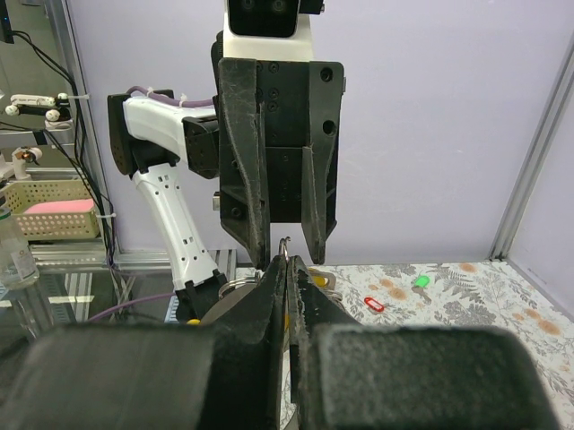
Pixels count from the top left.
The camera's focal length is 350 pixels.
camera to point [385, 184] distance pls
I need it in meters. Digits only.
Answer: 0.854
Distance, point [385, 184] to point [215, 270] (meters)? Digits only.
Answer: 0.485
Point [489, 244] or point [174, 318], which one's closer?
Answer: point [174, 318]
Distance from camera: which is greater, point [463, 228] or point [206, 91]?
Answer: point [463, 228]
